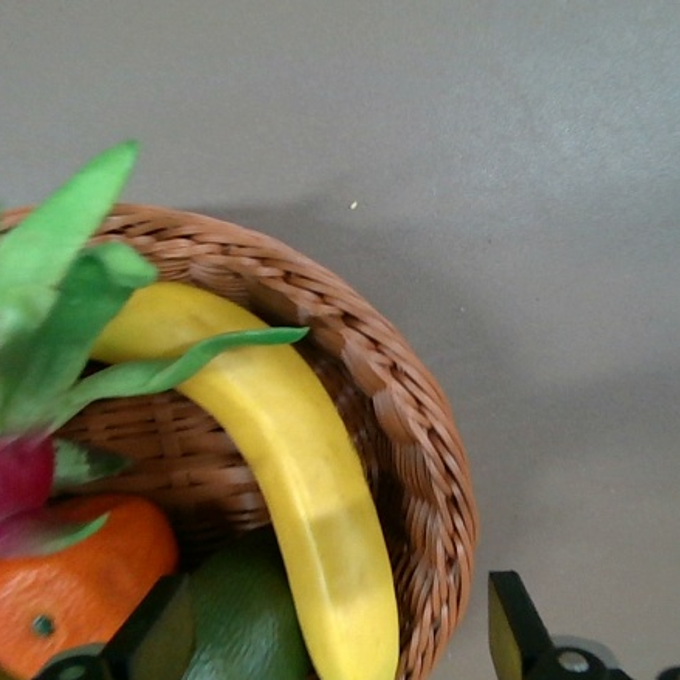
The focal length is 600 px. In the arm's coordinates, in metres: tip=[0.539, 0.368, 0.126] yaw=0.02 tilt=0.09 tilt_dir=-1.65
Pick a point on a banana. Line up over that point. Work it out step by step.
Banana: pixel (302, 482)
Where the gripper would land: (351, 498)
Offset right in the picture ≈ -0.018 m
Offset up in the picture ≈ 0.008 m
Picture right, in the arm's axes = (cos(yaw), sin(yaw)) = (cos(0.02), sin(0.02)) = (1.000, 0.020)
Picture up, in the arm's axes = (-sin(yaw), cos(yaw)) = (-0.020, 1.000)
Move = offset right · picture right + offset up · picture up = -0.018 · (1.000, 0.020) + 0.008 · (-0.020, 1.000) = (-0.018, 0.008) m
Target = tip + move = (0.539, 0.368) + (-0.018, 0.008) = (0.521, 0.376) m
Distance to move = √((-0.018)² + 0.008²) = 0.01970 m
Already lined up (within 0.02 m)? 0.01970 < 0.02, so yes
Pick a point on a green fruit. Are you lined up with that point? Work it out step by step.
Green fruit: pixel (242, 659)
Where the gripper would land: (351, 498)
Offset right in the picture ≈ -0.041 m
Offset up in the picture ≈ -0.057 m
Picture right, in the arm's axes = (cos(yaw), sin(yaw)) = (cos(0.02), sin(0.02)) = (1.000, 0.020)
Picture up, in the arm's axes = (-sin(yaw), cos(yaw)) = (-0.020, 1.000)
Move = offset right · picture right + offset up · picture up = -0.041 · (1.000, 0.020) + (-0.057) · (-0.020, 1.000) = (-0.040, -0.058) m
Target = tip + move = (0.539, 0.368) + (-0.040, -0.058) = (0.499, 0.310) m
Distance to move = √((-0.040)² + (-0.058)²) = 0.070 m
Lined up (within 0.02 m)? 0.070 ≥ 0.02, so no
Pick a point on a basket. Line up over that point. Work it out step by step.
Basket: pixel (415, 449)
Where the gripper would land: (351, 498)
Offset right in the picture ≈ 0.024 m
Offset up in the picture ≈ 0.019 m
Picture right, in the arm's axes = (cos(yaw), sin(yaw)) = (cos(0.02), sin(0.02)) = (1.000, 0.020)
Picture up, in the arm's axes = (-sin(yaw), cos(yaw)) = (-0.020, 1.000)
Move = offset right · picture right + offset up · picture up = 0.024 · (1.000, 0.020) + 0.019 · (-0.020, 1.000) = (0.024, 0.019) m
Target = tip + move = (0.539, 0.368) + (0.024, 0.019) = (0.563, 0.387) m
Distance to move = √(0.024² + 0.019²) = 0.031 m
Already lined up (within 0.02 m)? 0.031 ≥ 0.02, so no
